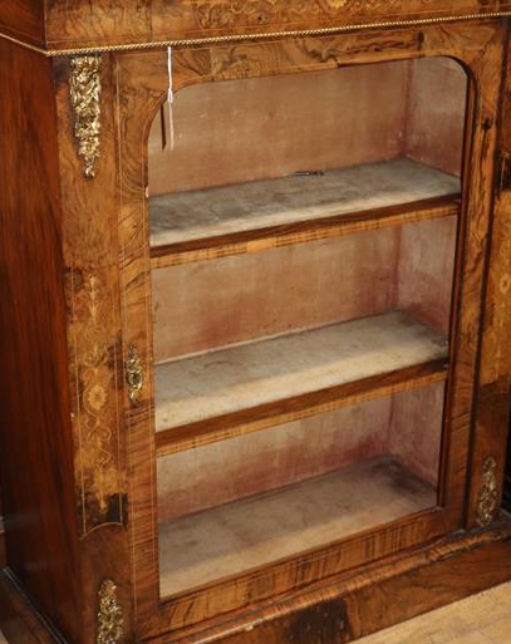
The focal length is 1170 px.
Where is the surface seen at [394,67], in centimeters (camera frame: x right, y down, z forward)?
(26, -48, 220)

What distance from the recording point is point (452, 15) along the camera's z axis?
1856 millimetres

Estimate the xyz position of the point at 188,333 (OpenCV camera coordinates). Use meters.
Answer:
(-0.12, 0.02, 2.14)

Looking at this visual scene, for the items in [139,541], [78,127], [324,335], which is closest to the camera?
[78,127]

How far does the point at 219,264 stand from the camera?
2.14 meters

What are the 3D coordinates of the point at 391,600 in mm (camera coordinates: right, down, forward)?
(261, 537, 2235)

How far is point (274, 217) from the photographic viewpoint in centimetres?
193

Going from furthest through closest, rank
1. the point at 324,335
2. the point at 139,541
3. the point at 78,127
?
the point at 324,335 > the point at 139,541 > the point at 78,127

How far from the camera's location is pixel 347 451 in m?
2.46

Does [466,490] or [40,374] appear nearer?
[40,374]

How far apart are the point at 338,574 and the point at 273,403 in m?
0.39

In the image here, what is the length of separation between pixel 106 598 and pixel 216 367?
0.46m

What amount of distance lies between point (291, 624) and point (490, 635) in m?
0.41

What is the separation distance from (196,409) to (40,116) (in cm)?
58

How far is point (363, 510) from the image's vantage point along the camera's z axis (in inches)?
89.8

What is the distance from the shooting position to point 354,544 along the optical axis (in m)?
2.17

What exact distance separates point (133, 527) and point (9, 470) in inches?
12.6

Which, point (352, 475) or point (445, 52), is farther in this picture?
point (352, 475)

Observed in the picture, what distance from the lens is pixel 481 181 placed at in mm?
2031

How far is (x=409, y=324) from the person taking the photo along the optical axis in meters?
2.29

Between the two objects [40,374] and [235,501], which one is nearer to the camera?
[40,374]

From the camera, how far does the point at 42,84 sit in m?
1.60

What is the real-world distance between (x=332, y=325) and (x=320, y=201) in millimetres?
373
